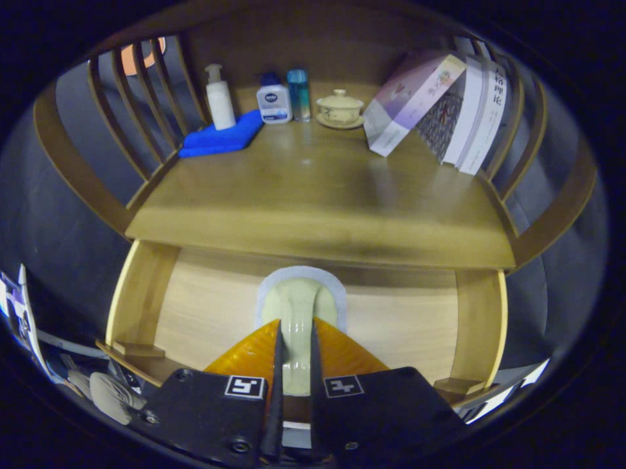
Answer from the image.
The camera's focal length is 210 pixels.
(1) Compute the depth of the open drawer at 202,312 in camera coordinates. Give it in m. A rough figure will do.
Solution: About 0.26 m from the camera.
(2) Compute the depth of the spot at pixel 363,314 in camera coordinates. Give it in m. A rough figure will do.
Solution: About 0.26 m from the camera.
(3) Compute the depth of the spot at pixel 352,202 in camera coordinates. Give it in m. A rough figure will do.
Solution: About 0.23 m from the camera.
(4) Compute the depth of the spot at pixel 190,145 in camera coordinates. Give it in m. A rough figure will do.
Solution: About 0.30 m from the camera.
